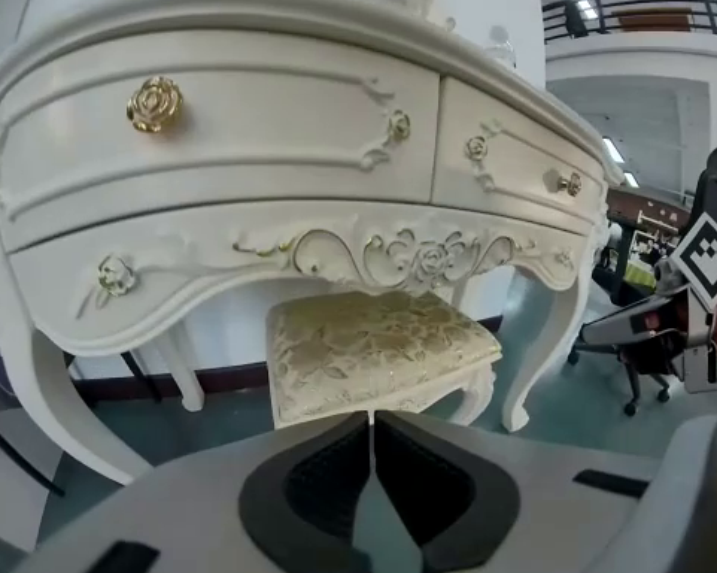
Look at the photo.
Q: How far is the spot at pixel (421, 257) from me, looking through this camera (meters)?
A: ~0.201 m
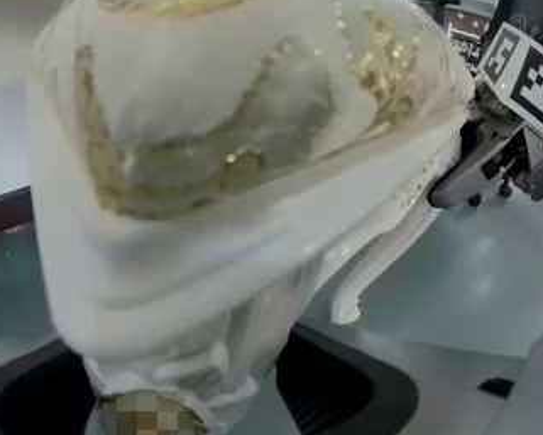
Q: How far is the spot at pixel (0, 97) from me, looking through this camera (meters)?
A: ~0.282 m
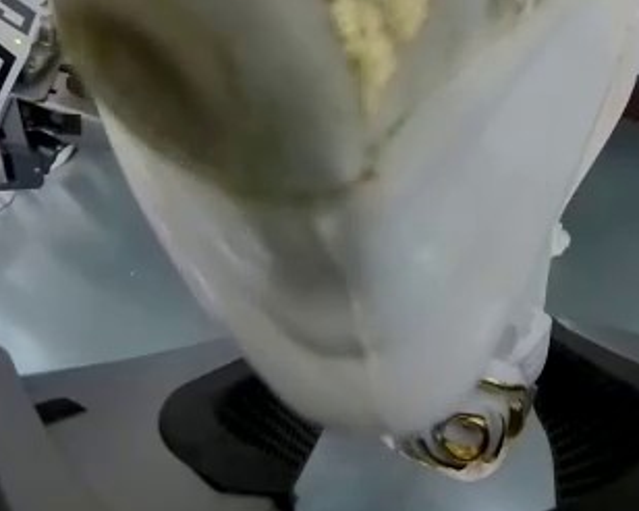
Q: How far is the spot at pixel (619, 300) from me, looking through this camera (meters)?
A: ~0.278 m
